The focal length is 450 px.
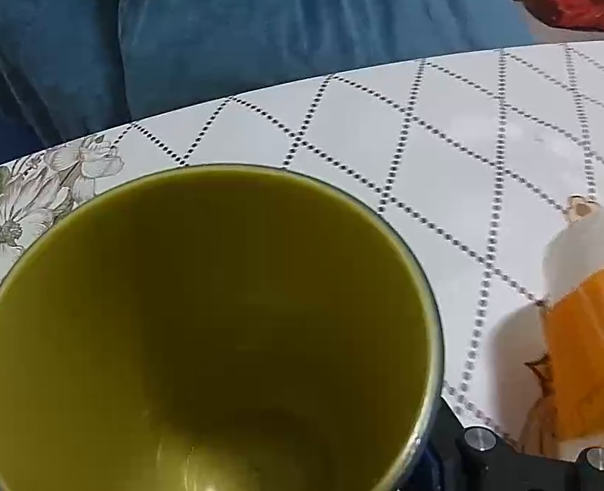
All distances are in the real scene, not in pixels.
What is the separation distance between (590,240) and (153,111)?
410 millimetres

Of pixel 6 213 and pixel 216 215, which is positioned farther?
pixel 6 213

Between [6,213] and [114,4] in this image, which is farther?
[114,4]

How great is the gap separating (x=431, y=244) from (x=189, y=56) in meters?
0.298

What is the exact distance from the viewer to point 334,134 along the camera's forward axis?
25.1 cm

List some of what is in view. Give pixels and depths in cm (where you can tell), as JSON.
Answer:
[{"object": "dark cup", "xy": [203, 375]}, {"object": "tabletop", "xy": [481, 126], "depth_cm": 24.4}]

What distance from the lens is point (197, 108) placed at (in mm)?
275

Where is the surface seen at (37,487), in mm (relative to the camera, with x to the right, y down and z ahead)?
(-41, 41, 57)

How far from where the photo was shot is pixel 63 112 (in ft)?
1.576

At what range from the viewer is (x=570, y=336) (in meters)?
0.123

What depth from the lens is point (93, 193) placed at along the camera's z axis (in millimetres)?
244

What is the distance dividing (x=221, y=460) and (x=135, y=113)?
41.2 cm

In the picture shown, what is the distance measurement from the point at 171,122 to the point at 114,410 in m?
0.216

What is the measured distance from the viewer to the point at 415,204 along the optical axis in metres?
0.217

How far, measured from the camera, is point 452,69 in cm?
27.7

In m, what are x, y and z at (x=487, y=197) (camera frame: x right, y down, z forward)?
(0.095, -0.023, 0.214)

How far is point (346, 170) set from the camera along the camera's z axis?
23.5cm
